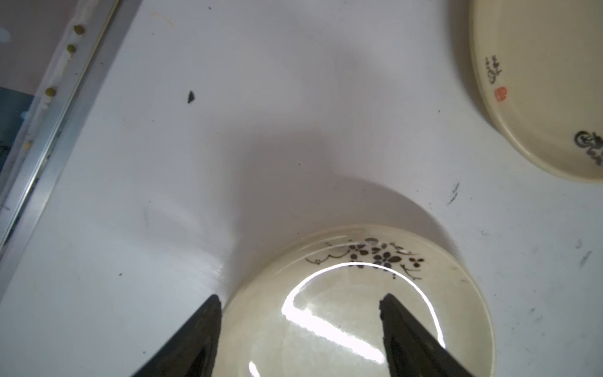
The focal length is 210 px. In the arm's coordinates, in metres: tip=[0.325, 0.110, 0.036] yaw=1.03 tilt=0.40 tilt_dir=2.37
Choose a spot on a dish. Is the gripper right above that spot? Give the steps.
Dish: at (302, 325)
Spot straight below the gripper: (296, 278)
Gap right in the image ≈ 0.004 m
Gap up in the image ≈ -0.028 m
Image right, in the arm's axes = (cos(yaw), sin(yaw)) = (cos(1.03), sin(1.03)) = (0.515, 0.857)
Image up, in the arm's axes = (-sin(yaw), cos(yaw)) = (-0.857, 0.515)
Move = gap right · image right + gap up · image up = 0.004 · (0.515, 0.857) + (-0.028) · (-0.857, 0.515) = (0.026, -0.011) m
Goal = tip + move = (0.325, 0.110) + (0.026, -0.011) = (0.351, 0.099) m
Distance to move = √(0.026² + (-0.011)²) = 0.028 m
Lined up (within 0.02 m)? 0.028 ≥ 0.02, so no
